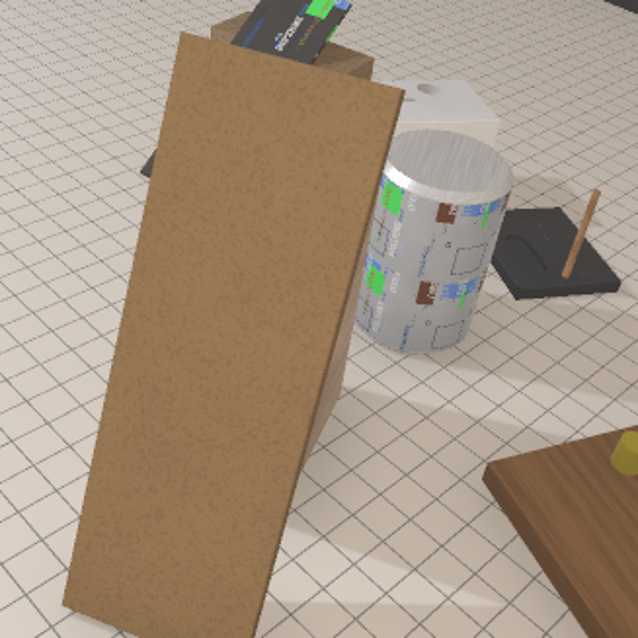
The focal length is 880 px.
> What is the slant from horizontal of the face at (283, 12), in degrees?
Approximately 33°.
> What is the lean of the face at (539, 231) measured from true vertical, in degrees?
Approximately 90°.
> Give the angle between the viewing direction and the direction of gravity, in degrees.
Approximately 51°.
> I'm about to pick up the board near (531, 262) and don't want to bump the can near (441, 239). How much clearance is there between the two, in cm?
Approximately 4 cm.
